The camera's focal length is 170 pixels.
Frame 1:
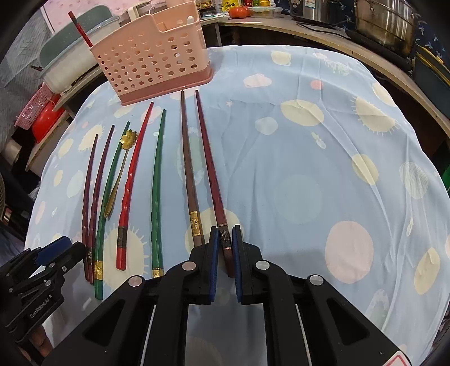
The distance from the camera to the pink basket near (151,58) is 192 mm.
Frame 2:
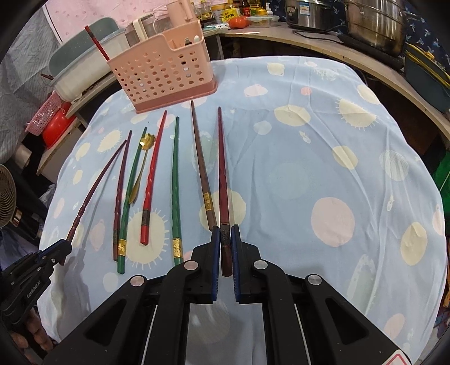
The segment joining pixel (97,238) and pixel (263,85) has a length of 364 mm.
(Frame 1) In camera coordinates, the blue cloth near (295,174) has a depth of 141 mm.
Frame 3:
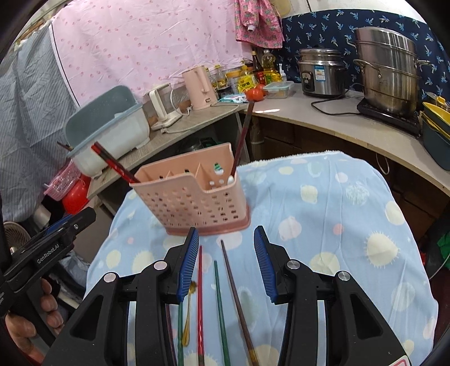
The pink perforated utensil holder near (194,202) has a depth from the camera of 283 mm.
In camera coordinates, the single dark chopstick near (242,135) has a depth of 253 mm.
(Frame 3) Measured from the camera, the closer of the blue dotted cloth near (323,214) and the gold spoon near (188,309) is the gold spoon.
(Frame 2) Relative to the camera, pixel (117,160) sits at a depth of 253 mm.
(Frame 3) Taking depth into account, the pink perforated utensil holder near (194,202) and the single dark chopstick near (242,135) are 132 mm apart.
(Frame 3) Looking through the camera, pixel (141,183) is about 267 mm away.
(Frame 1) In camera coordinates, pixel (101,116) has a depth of 270 mm.
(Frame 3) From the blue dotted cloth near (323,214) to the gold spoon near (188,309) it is 284 mm.
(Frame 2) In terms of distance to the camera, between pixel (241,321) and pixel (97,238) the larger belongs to pixel (97,238).
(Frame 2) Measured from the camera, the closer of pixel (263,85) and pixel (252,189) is pixel (252,189).
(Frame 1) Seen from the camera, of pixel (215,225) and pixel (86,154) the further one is pixel (86,154).
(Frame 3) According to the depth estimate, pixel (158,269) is 72 mm from the camera.
